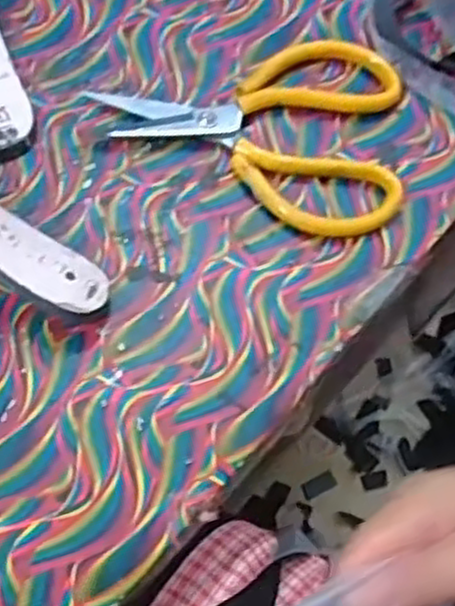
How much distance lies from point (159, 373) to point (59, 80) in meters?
0.205

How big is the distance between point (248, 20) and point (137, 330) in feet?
0.758

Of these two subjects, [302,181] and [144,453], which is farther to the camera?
[302,181]

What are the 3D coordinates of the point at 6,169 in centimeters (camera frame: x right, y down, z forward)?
(-13.1, -7.7, 45.1)

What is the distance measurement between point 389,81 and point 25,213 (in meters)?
0.237

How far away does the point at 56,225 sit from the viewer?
436 mm

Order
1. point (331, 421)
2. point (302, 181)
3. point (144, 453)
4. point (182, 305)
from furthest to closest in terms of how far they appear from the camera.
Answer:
point (331, 421), point (302, 181), point (182, 305), point (144, 453)

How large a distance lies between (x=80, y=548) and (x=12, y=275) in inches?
5.56

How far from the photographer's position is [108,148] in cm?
46.2

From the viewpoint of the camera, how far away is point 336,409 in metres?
1.109

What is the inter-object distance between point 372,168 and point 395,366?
741 mm

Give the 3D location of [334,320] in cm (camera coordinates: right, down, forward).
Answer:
(5.9, 1.1, 42.2)

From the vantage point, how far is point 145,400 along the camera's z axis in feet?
1.286

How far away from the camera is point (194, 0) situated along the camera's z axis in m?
0.523

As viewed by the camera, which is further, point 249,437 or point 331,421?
point 331,421

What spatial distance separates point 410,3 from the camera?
1.748ft

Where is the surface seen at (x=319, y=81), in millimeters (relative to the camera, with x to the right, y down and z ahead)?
(57, -136, 499)

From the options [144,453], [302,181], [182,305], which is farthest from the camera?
[302,181]

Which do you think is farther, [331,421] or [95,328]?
[331,421]

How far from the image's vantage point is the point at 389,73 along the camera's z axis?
49.1cm

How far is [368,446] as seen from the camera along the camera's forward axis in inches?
42.83

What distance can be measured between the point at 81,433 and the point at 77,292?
0.074 metres

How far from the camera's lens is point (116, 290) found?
421 millimetres
